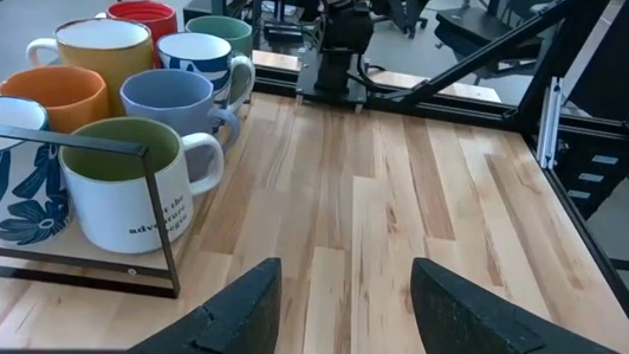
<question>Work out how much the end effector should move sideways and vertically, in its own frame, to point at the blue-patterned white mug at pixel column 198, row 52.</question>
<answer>Left: 145 mm; up: 75 mm</answer>
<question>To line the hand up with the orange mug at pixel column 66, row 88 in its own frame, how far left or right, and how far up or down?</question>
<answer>Left: 266 mm; up: 40 mm</answer>
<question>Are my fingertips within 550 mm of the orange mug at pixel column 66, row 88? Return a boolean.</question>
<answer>True</answer>
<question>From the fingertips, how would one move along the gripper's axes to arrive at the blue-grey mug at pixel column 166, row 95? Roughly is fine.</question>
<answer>Left: 174 mm; up: 31 mm; forward: 330 mm</answer>
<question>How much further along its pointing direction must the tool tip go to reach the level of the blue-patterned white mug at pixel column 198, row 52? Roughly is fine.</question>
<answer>Approximately 365 mm</answer>
